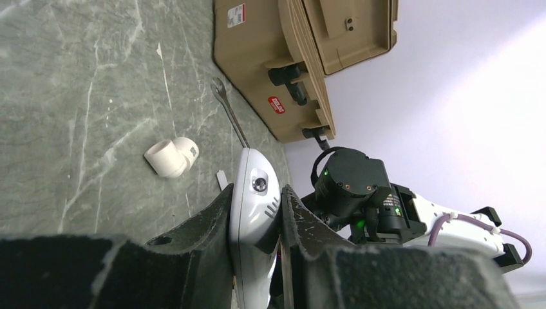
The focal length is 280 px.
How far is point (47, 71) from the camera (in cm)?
23.2
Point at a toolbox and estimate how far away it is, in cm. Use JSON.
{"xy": [289, 41], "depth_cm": 48.9}
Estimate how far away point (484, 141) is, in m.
0.81
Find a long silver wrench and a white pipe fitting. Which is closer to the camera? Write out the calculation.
Long silver wrench: at (217, 86), depth ≈ 53.5 cm
White pipe fitting: at (171, 156), depth ≈ 31.1 cm
Depths: 31.1 < 53.5
Answer: white pipe fitting
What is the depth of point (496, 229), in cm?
40.9
